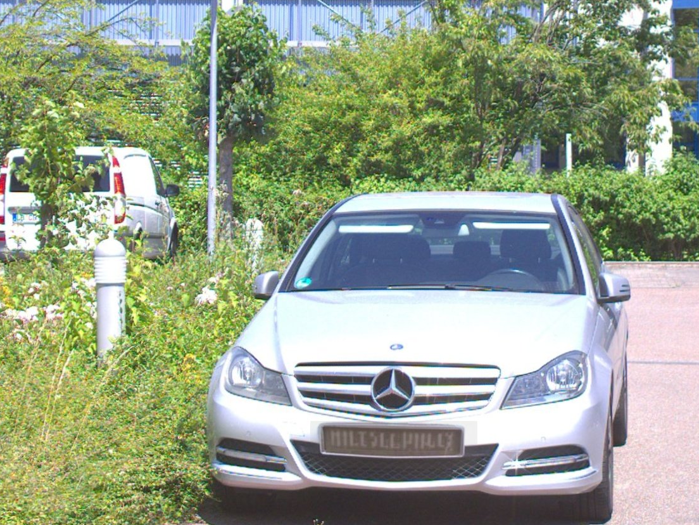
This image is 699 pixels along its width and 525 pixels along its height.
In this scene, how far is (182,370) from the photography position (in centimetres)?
1118

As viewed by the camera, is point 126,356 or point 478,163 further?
point 478,163

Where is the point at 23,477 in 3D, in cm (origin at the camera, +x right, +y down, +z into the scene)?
(-117, 76, 776)

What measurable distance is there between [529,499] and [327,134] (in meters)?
26.7

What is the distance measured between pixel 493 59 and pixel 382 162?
2.46 m

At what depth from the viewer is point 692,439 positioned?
506 inches

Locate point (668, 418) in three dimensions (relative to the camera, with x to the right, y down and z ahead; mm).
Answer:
(2050, 991, 14025)

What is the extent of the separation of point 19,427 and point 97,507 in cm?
96

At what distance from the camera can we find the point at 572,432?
29.5ft

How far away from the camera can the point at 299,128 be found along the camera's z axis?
35955 millimetres

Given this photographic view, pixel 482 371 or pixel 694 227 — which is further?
pixel 694 227

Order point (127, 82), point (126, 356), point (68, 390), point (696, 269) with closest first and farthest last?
point (68, 390)
point (126, 356)
point (696, 269)
point (127, 82)

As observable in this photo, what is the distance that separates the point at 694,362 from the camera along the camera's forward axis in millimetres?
18082

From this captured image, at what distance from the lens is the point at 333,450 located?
907 centimetres

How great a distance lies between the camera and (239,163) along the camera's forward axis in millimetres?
31557

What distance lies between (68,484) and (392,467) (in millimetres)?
1441

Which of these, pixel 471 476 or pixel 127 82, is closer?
pixel 471 476

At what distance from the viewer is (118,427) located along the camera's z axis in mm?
9521

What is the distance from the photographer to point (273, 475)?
365 inches

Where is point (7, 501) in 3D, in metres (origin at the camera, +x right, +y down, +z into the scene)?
(-1.20, 0.83, 7.61)

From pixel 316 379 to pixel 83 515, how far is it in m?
1.55

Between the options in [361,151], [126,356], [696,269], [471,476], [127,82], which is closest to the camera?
[471,476]

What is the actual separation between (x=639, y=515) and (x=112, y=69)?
29346 millimetres
